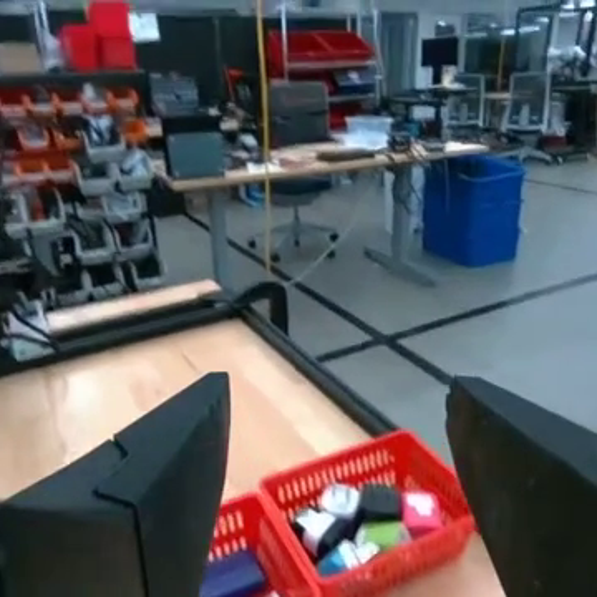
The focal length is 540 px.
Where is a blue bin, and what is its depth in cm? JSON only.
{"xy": [471, 201], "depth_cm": 303.3}
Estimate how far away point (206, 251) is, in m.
3.431
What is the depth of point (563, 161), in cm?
560.3
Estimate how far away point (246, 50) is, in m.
4.282
